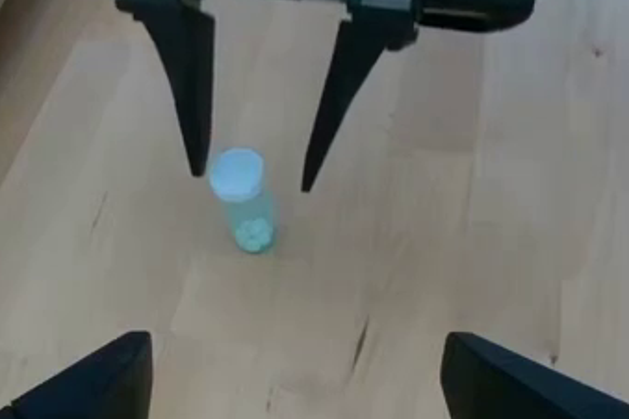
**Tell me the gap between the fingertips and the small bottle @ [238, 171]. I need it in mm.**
roughly 185 mm

